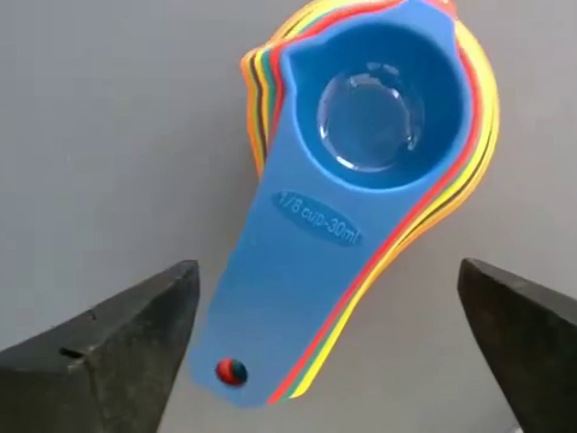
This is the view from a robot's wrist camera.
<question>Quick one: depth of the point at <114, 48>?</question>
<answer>17.8 cm</answer>
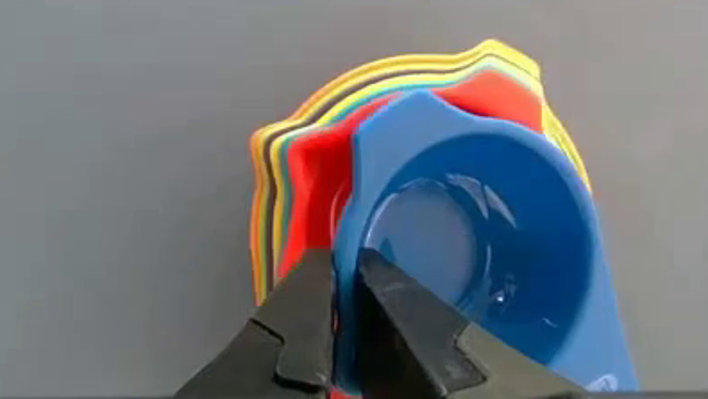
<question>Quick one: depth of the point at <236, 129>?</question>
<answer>17.5 cm</answer>
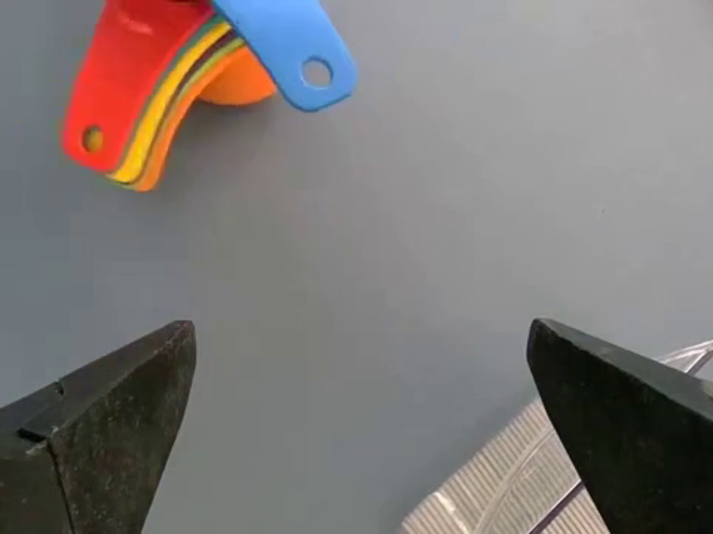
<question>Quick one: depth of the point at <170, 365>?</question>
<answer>8.8 cm</answer>
